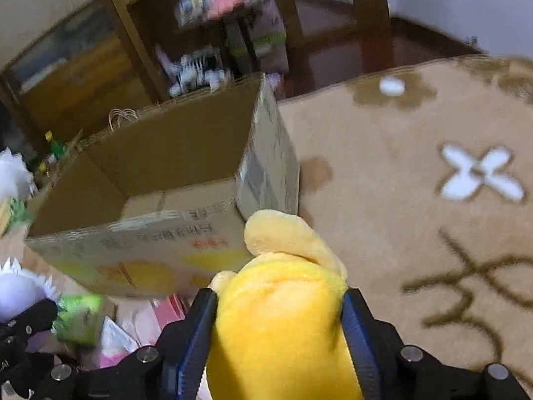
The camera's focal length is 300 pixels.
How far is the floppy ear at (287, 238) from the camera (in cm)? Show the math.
True size ≈ 3.8 cm
Endpoints: (245, 227), (331, 250)
Size in the image = sqrt((331 - 245)^2 + (250 - 227)^2) = 89 px
Distance from the camera = focal length * true size / size in the image = 300 * 3.8 / 89 = 12.8 cm
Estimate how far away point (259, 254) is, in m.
0.13
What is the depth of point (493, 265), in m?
0.18
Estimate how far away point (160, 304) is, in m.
0.24
